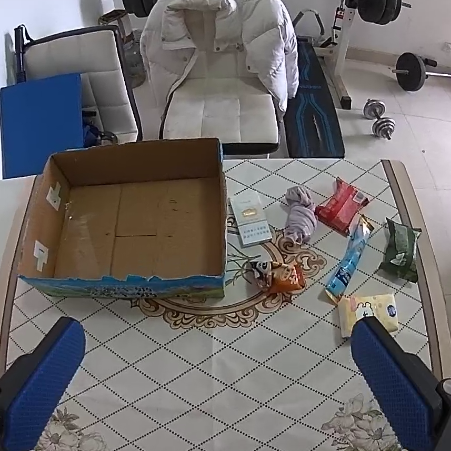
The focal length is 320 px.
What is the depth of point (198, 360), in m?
0.486
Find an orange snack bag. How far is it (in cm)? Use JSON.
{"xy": [281, 277], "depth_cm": 50.6}
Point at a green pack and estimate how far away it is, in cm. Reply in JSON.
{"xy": [399, 250], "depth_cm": 52.7}
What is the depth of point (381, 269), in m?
0.545
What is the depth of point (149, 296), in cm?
51.5
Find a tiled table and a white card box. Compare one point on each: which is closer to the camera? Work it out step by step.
Tiled table: at (204, 382), depth ≈ 46.9 cm
White card box: at (250, 221), depth ≈ 59.6 cm
Compare the depths: 46.9 < 59.6
Closer: tiled table
